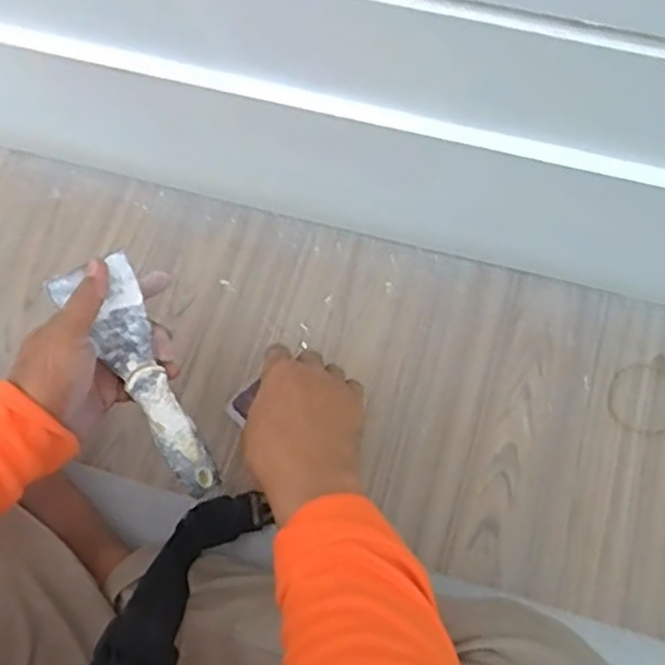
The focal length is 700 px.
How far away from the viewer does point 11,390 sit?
0.447 metres

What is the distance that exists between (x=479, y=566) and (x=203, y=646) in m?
0.243

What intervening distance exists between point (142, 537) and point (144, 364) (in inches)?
6.36

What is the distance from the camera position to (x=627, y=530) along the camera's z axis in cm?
59.1

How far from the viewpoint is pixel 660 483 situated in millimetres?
603

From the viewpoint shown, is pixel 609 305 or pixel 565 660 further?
pixel 609 305

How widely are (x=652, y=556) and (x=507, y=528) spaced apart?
120mm

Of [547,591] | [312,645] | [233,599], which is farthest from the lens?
[547,591]

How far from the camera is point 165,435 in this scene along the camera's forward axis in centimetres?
51.3

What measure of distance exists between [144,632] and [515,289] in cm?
43.6

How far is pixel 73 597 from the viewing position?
1.627 feet

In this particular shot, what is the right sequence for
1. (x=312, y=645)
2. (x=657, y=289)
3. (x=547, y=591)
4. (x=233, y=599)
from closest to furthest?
(x=312, y=645)
(x=233, y=599)
(x=547, y=591)
(x=657, y=289)

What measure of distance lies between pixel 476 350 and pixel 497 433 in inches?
3.09

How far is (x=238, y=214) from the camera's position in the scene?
0.704m

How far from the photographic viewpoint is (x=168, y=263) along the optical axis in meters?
0.693

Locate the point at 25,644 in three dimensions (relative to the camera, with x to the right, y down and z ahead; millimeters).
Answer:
(-204, 207, 466)

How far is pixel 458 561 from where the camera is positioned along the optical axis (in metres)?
0.594

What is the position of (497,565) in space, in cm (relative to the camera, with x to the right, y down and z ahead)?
(13.9, 19.6, 59.2)

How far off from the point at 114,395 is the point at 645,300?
0.475 m

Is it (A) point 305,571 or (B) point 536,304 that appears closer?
(A) point 305,571

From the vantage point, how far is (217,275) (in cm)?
68.5

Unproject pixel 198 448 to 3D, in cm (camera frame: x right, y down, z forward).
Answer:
(-10.0, 8.6, 52.1)

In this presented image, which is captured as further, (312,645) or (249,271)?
(249,271)
